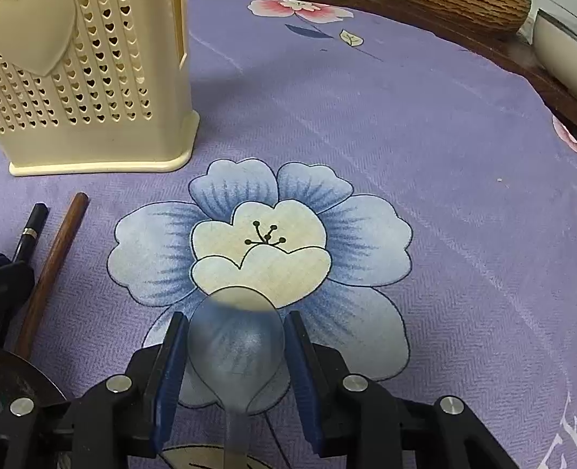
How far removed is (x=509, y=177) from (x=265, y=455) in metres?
0.23

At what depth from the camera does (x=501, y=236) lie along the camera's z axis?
16.9 centimetres

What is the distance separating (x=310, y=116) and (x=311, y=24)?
0.736 feet

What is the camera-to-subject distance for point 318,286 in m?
0.14

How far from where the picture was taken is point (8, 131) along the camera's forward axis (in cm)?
14.0

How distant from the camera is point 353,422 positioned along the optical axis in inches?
2.74

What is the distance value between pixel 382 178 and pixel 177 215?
11.7cm

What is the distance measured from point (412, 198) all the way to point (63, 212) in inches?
7.72

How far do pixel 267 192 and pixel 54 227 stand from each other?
117 mm

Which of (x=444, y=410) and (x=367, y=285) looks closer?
(x=444, y=410)

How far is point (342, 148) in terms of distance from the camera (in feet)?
0.66

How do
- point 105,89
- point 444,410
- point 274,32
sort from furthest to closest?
point 274,32 > point 105,89 > point 444,410

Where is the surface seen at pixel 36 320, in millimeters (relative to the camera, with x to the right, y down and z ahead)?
(-108, 39, 111)

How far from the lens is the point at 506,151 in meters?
0.23

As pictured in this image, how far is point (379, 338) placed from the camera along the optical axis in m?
0.13

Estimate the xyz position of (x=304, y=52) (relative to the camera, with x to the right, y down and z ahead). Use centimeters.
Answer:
(2.2, -18.1, 29.7)

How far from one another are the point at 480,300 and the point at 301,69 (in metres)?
0.23

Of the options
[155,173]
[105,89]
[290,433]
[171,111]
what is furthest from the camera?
[155,173]

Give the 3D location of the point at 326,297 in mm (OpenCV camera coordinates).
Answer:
(17, 27, 140)

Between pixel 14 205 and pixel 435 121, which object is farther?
pixel 435 121

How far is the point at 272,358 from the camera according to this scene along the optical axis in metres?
0.12

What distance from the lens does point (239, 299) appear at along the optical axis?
13.4cm

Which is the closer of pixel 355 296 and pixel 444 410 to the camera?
pixel 444 410
